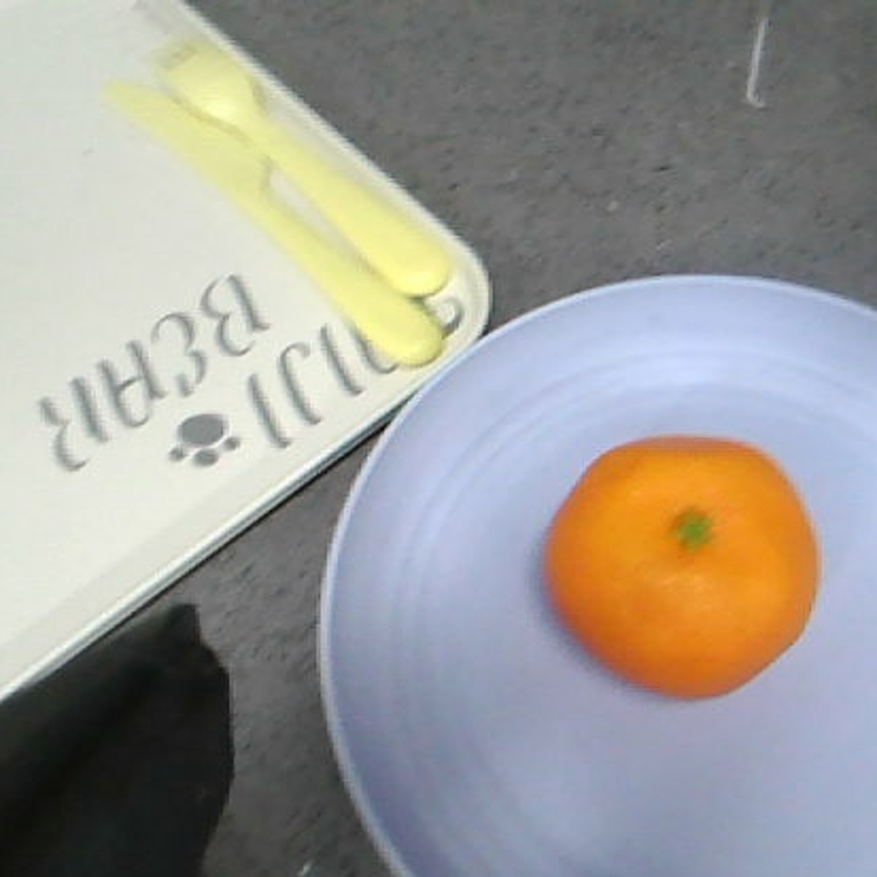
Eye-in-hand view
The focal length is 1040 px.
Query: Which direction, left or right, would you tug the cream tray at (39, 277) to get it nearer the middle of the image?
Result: right
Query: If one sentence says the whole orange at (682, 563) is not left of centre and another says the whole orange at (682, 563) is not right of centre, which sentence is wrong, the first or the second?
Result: the second
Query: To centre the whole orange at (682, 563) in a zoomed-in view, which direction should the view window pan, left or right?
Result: right
